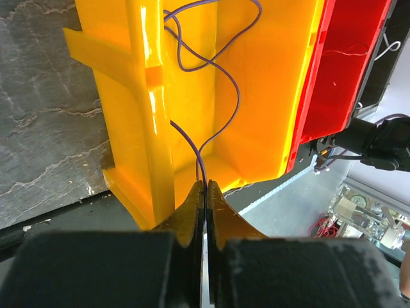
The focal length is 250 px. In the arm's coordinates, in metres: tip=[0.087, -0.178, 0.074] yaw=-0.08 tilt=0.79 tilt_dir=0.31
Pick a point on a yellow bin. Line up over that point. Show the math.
Yellow bin: pixel (276, 127)
Going straight down, the gripper lands at: (142, 142)
Error right in the picture ≈ 0.074 m
Error up in the picture ≈ 0.012 m
Picture right, in the arm's axes = (cos(yaw), sin(yaw)) = (cos(-0.08), sin(-0.08)) = (0.997, -0.080)
Picture up, in the arm's axes = (-sin(yaw), cos(yaw)) = (0.080, 0.997)
Move = error right × picture right + error up × picture up = 0.074 × (0.997, -0.080) + 0.012 × (0.080, 0.997) = (0.075, 0.006) m
New position = tip + move = (0.087, -0.178) + (0.075, 0.006) = (0.162, -0.172) m
Distance to move = √(0.075² + 0.006²) = 0.075 m
Lined up before the move (within 0.02 m)? 0.075 ≥ 0.02, so no
